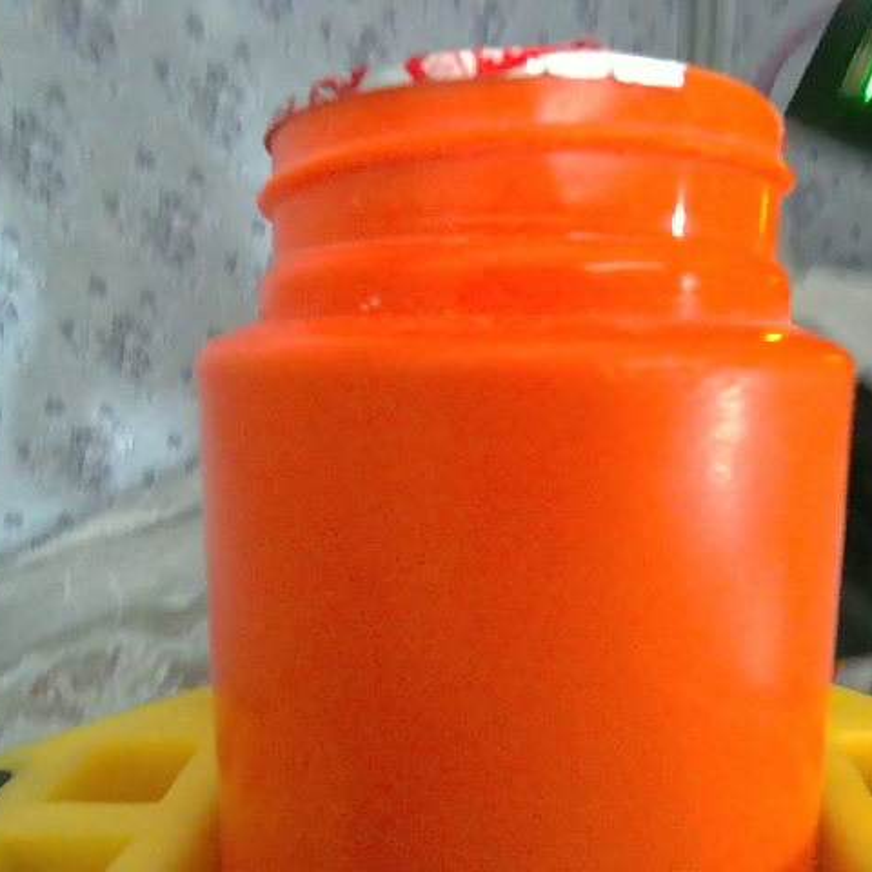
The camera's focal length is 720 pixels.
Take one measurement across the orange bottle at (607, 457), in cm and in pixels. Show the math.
Real size ≈ 5.1 cm
Opposite edges: (206, 457), (847, 457)
Size in the image = 847 - 206 = 641 px
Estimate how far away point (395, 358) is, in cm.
4.7
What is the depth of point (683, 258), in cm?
5.2
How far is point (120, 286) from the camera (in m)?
0.472
